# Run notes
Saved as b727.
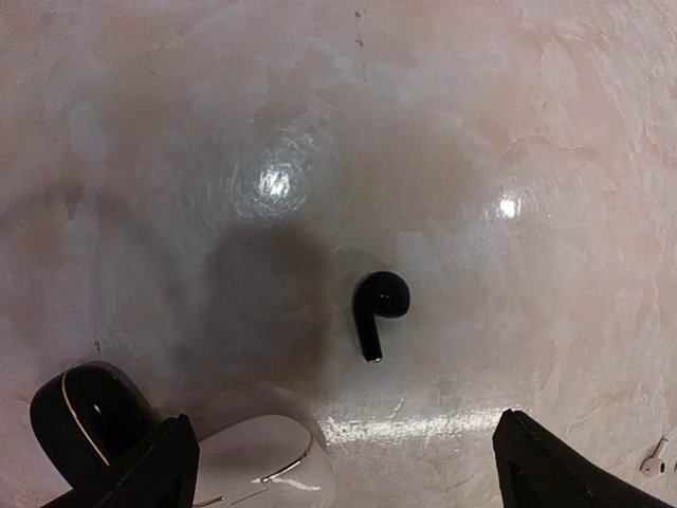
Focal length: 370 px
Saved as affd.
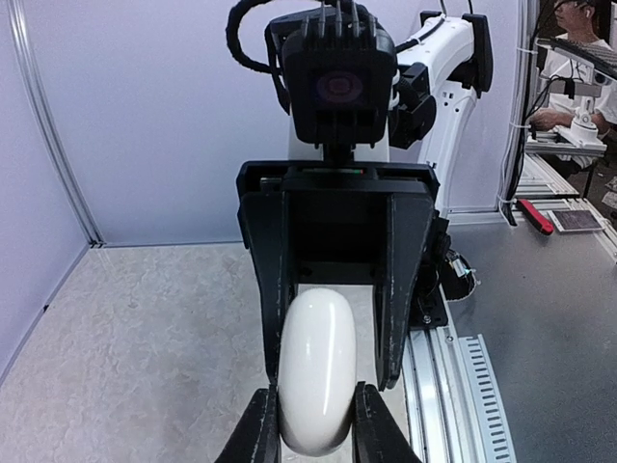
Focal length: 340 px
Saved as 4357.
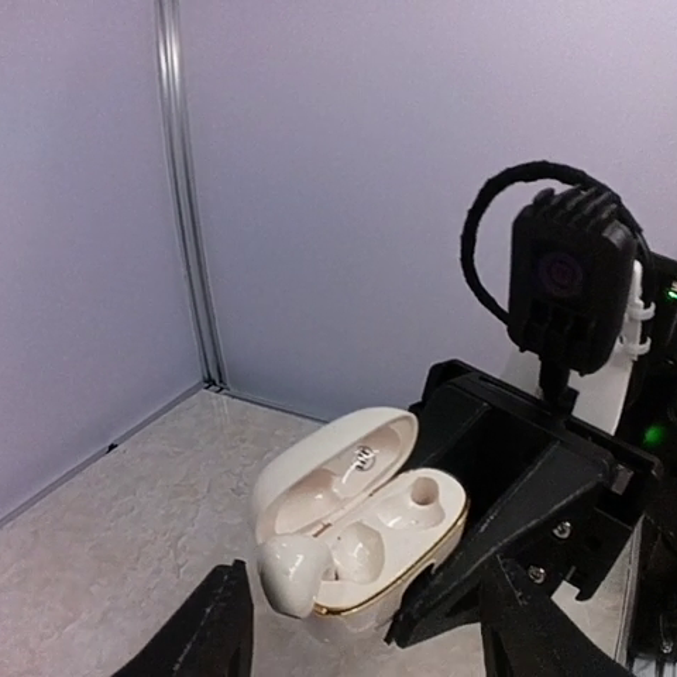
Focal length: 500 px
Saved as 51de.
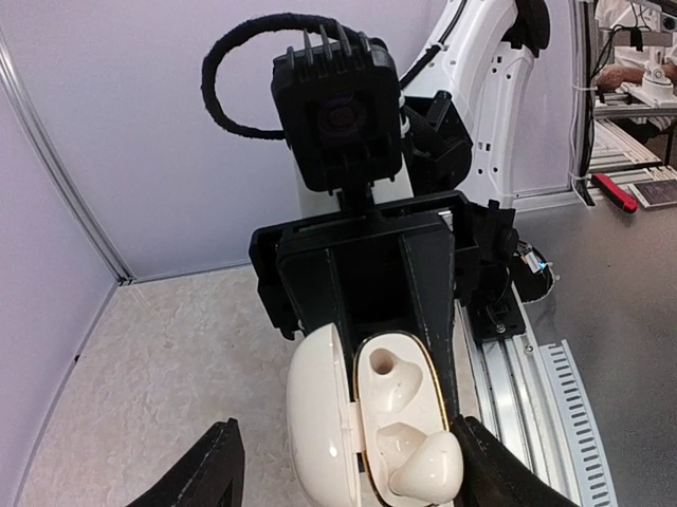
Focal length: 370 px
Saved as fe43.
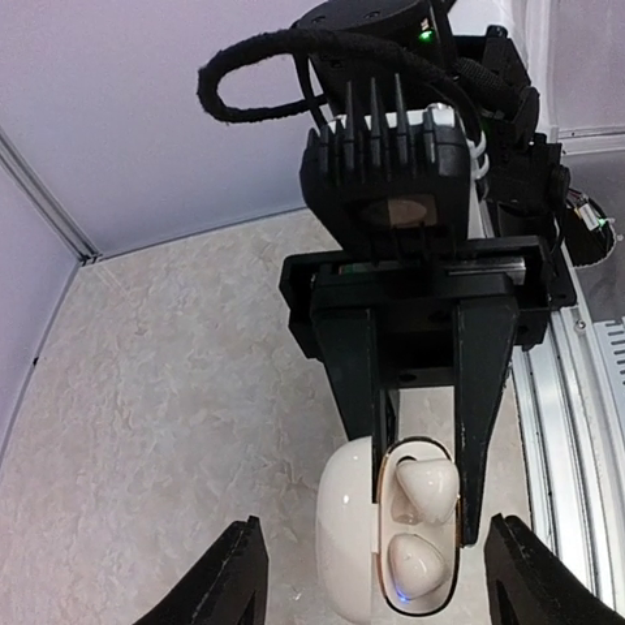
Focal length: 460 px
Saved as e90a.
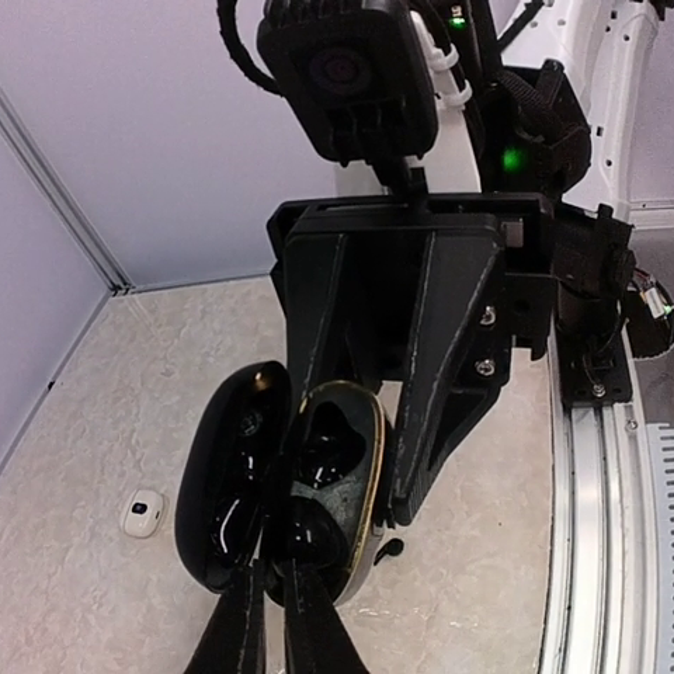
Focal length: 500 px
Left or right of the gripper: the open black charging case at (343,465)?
Right.

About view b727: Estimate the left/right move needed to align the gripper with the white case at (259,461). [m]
Left 0.030 m.

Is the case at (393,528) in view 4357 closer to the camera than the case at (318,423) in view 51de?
No.

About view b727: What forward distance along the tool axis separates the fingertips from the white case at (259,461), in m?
0.011 m.

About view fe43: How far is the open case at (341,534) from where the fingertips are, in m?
0.014 m.

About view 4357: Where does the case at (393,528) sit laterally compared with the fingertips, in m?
Right 0.007 m.

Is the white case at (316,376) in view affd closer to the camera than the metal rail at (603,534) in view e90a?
Yes.

